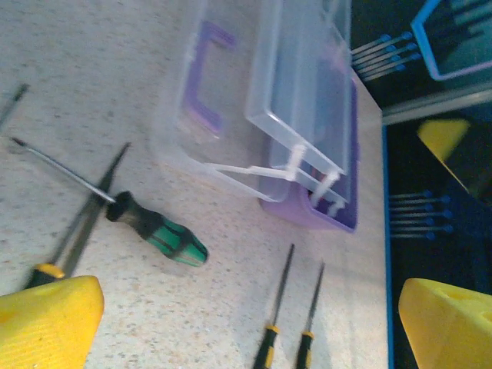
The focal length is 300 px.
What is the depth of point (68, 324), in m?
0.078
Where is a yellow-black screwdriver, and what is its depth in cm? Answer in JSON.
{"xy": [267, 341], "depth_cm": 34.8}
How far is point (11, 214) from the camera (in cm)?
19.0
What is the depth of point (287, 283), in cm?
40.7
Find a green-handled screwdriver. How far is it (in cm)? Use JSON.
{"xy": [173, 238], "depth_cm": 24.6}
